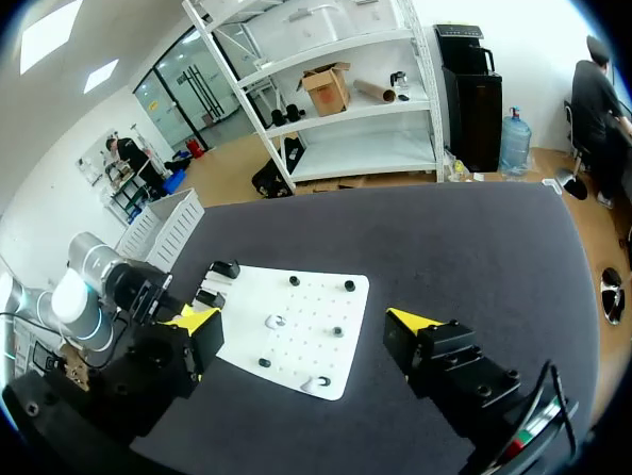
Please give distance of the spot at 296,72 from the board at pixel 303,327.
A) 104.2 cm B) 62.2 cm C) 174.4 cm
C) 174.4 cm
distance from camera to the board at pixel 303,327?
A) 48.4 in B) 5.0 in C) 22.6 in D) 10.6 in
D) 10.6 in
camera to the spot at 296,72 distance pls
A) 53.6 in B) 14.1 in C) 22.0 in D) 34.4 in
A) 53.6 in
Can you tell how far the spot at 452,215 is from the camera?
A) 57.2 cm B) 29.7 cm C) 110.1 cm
B) 29.7 cm
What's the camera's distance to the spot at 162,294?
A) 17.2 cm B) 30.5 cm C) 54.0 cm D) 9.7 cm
B) 30.5 cm
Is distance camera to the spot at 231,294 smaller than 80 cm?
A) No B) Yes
B) Yes
